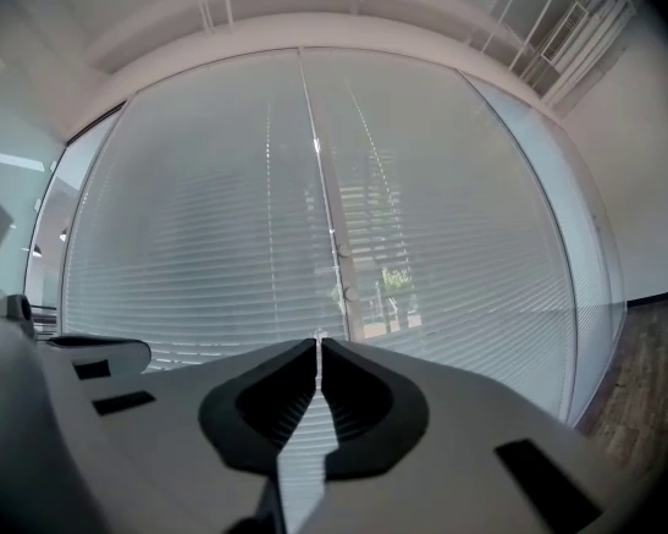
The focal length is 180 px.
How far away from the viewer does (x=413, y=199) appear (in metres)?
0.537

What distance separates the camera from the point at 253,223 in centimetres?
46.6

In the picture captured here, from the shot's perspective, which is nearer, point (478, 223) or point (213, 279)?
point (213, 279)

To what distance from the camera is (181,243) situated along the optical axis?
42.7cm

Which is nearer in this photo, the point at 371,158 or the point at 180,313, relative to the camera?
the point at 180,313

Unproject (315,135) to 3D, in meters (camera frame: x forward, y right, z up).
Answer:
(0.542, -0.055, 0.453)

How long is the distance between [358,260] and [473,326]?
411 millimetres

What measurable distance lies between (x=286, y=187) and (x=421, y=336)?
0.561m

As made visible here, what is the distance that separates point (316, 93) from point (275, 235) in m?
0.671

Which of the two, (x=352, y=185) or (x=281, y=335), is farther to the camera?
(x=352, y=185)

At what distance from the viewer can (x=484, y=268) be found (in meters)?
0.530

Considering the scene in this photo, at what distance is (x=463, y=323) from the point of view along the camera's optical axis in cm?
48.7

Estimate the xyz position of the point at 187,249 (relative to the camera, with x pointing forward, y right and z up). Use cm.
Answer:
(42.7, -41.3, 4.2)

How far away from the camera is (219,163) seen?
484 mm

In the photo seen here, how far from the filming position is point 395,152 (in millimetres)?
567

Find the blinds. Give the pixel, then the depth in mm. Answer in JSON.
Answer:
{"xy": [205, 224], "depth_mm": 447}

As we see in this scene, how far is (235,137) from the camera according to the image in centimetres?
50.9

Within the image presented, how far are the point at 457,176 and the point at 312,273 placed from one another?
0.641m
